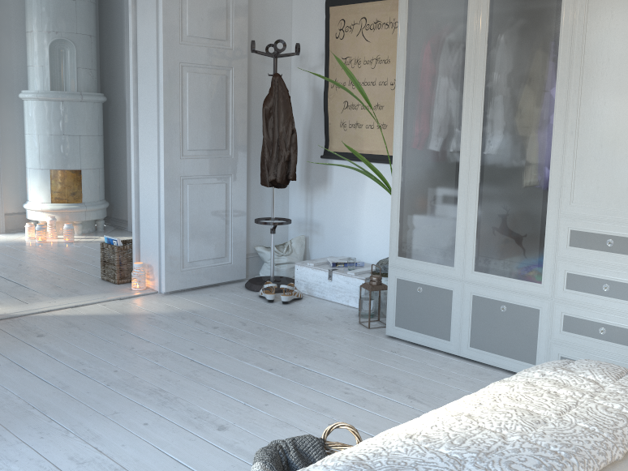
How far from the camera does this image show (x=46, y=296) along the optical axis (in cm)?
465

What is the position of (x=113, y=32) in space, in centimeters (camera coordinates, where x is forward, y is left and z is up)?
(726, 200, 203)

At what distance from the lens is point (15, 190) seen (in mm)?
7089

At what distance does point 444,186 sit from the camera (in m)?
6.32

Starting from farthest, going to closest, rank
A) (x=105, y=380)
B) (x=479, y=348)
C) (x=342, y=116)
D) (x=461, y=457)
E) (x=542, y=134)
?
(x=542, y=134)
(x=342, y=116)
(x=479, y=348)
(x=105, y=380)
(x=461, y=457)

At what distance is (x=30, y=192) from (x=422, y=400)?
5.10 metres

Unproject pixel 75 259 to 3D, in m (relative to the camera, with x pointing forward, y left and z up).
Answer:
(5.83, 1.90, -0.19)

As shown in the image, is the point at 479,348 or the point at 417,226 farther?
the point at 417,226

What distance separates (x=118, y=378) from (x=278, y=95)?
2237 mm

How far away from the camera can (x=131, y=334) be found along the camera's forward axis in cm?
388

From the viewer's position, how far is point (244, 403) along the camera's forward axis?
2.96 meters

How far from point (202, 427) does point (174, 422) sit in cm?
12

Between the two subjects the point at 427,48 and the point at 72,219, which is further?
the point at 72,219

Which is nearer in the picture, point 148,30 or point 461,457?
point 461,457

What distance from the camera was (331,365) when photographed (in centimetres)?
342

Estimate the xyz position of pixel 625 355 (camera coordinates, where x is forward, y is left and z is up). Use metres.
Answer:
(2.94, -1.30, -0.50)

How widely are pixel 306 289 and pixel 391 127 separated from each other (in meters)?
1.20

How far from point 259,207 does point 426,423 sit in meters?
4.01

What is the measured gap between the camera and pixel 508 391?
1.52 m

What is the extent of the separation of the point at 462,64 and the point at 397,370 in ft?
13.0

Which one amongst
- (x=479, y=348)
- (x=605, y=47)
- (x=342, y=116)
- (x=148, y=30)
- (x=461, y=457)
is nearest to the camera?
(x=461, y=457)

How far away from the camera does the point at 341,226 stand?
5101 mm

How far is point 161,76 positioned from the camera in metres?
4.51
